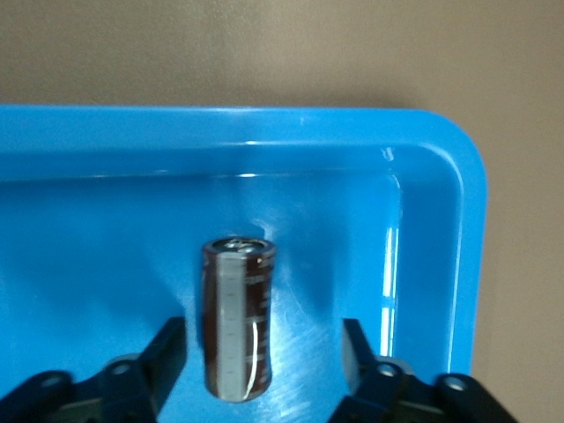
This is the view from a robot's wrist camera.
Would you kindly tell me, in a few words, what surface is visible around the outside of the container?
A plain tan-brown surface

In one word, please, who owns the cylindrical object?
Unknown

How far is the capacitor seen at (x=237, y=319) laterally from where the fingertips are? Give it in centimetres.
0.7 left

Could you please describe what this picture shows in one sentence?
A dark brown cylindrical capacitor with a pale grey stripe is in a bright blue plastic tray, with two black gripper fingers on either side of it at the bottom of the picture.

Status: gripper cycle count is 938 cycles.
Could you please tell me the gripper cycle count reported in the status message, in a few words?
938 cycles

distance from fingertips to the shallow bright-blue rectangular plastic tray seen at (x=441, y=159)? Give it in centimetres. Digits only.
11.6

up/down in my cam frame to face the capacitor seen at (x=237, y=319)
up

